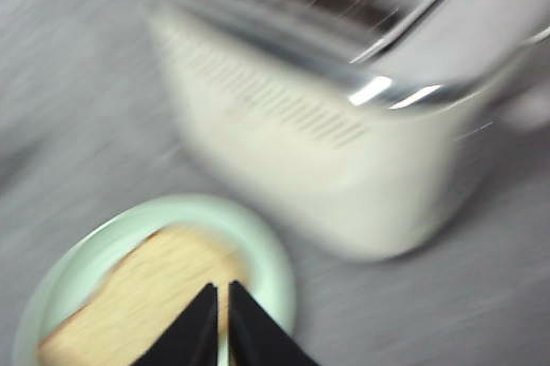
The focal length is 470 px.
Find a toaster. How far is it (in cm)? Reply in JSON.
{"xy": [297, 132], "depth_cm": 29.8}
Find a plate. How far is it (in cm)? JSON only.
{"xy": [265, 248], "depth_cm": 39.2}
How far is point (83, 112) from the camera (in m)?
0.552
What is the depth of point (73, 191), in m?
0.483
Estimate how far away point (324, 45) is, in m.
0.267
